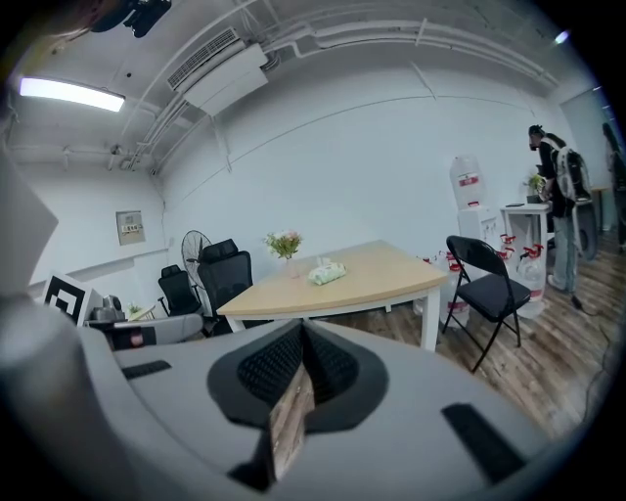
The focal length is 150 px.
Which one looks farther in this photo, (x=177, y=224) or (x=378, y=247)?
(x=177, y=224)

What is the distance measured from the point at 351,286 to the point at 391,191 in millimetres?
1156

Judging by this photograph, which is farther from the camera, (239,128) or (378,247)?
(239,128)

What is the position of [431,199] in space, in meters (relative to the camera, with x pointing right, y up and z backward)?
(1.209, 0.490, -1.145)

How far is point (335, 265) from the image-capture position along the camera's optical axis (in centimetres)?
69.3

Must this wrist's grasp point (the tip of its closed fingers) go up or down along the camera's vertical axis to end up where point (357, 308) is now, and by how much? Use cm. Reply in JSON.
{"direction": "down", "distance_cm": 16.1}

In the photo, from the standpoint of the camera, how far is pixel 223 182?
1.695 m

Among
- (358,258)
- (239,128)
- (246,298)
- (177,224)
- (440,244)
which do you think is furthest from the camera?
(177,224)

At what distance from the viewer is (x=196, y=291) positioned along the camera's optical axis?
2.075 meters

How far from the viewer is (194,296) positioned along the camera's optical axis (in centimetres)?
216.8

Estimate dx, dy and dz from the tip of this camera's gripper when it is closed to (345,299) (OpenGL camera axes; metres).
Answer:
(0.140, -0.122, -0.381)

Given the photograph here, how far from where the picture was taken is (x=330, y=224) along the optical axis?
143.9 centimetres

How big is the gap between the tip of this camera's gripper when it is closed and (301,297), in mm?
515

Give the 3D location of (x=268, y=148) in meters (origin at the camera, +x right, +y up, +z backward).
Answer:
(-0.449, 1.172, -1.485)

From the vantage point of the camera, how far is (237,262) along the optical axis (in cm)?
132.5

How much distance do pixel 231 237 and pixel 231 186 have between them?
0.652m

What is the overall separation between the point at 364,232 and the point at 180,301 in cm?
295.5

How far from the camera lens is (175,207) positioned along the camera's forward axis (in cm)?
203.0

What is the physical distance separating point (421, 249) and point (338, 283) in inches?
46.00

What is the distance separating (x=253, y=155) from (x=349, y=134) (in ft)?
3.644

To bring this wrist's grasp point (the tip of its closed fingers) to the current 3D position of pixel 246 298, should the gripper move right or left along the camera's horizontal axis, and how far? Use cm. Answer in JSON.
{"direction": "left", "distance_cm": 32.6}

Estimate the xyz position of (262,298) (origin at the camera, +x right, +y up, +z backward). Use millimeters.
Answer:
(-226, -249, -708)

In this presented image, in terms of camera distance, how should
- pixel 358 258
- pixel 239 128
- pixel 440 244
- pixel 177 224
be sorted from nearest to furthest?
pixel 358 258, pixel 440 244, pixel 239 128, pixel 177 224

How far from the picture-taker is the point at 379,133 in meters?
1.170

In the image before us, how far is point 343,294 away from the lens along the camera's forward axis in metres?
0.527

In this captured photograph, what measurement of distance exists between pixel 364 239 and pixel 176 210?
296.1cm
